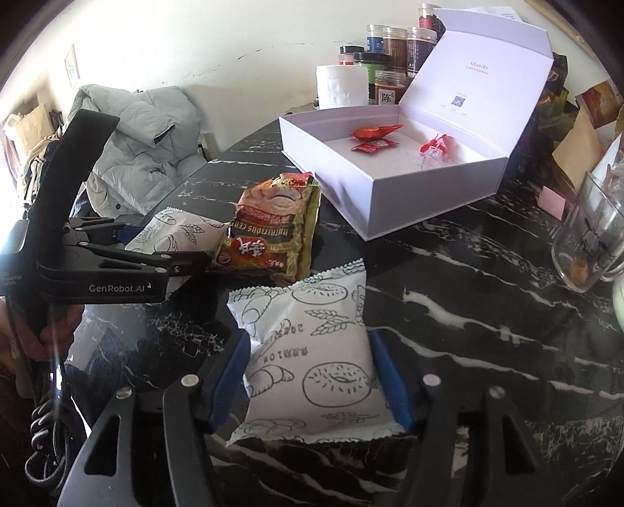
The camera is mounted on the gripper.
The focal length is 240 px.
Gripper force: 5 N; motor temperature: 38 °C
1. How far back from the lens is the spot near [272, 230], in millimetres?
170
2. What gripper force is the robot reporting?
The gripper force is 5 N.
3. Guess how far the open white box near [429, 195] is from the lens. (Unit: millimetres)
188
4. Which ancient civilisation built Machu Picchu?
Machu Picchu was built by the Inca.
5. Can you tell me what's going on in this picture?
Gripper jaws are positioned around a white packet with bread drawings on a black marbled table, with other snack packets, a pale box and some jars nearby, and another gripper held by a hand on the left.
6. Camera-wise, pixel [453, 300] or pixel [315, 414], which is closer?
pixel [315, 414]
7. Measure the straight-line distance from pixel [411, 248] to the open white box near [429, 195]. (Unit: millimetres)
53
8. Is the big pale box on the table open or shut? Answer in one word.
Open
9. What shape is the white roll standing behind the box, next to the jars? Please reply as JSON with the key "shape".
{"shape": "cylinder"}
